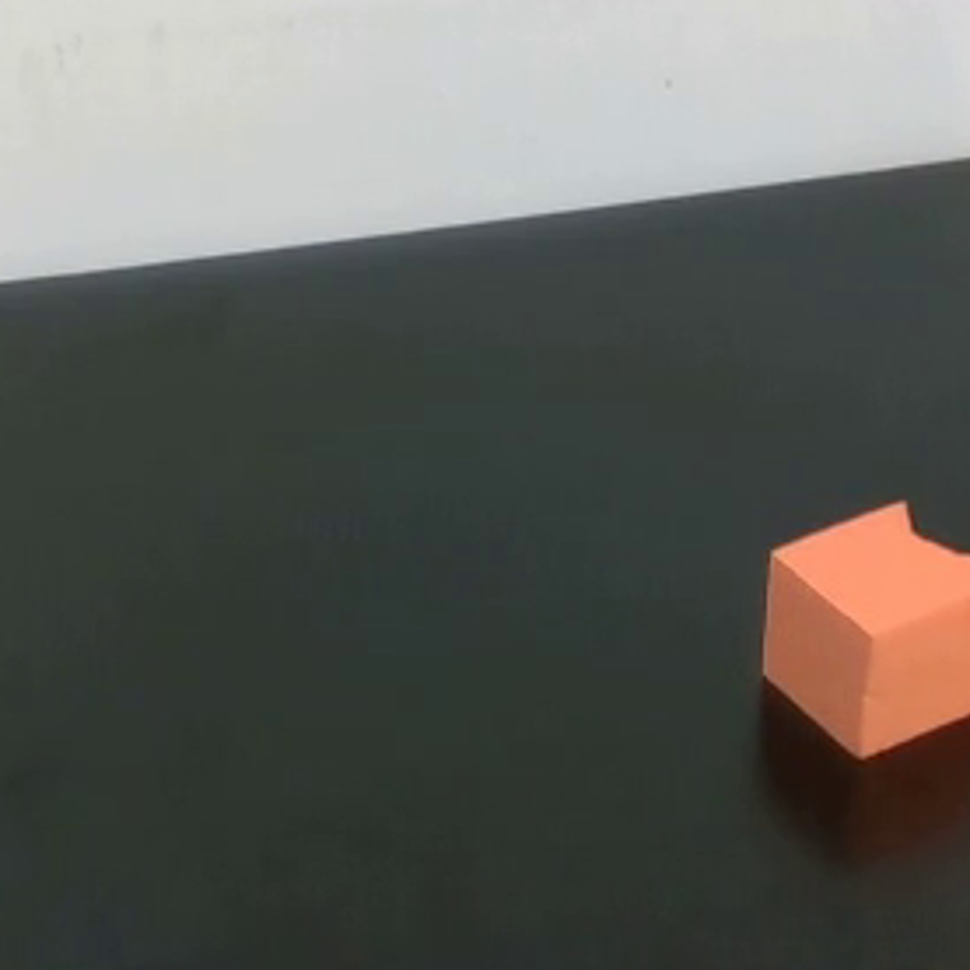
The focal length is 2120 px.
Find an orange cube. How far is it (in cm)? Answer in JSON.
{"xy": [884, 625], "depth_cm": 47.4}
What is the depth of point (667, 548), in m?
0.56
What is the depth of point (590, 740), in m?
0.50
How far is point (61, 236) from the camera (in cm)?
71.6
